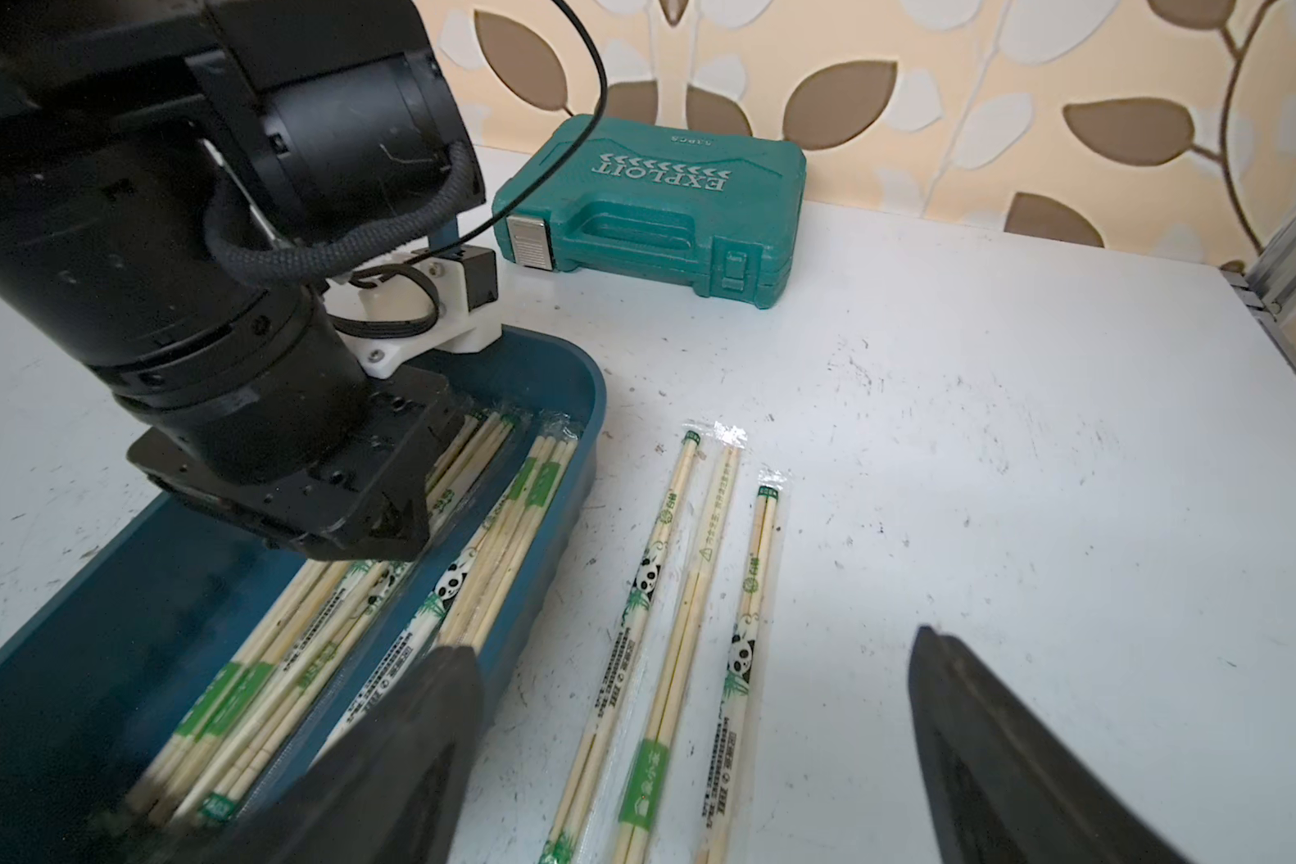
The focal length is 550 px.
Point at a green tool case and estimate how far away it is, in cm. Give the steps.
Pixel: (675, 205)
Edge pixels: (545, 184), (796, 229)
Apparent size = sqrt((796 - 545)**2 + (229 - 184)**2) = 255 px
Actual size ~ 21.3 cm
Distance from the camera = focal length * actual size / apparent size = 550 * 21.3 / 255 = 45.9 cm
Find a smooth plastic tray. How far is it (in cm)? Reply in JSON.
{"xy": [42, 745], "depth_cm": 20.2}
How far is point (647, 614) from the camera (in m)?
0.27
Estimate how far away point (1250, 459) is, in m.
0.36
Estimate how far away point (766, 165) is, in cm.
51.2
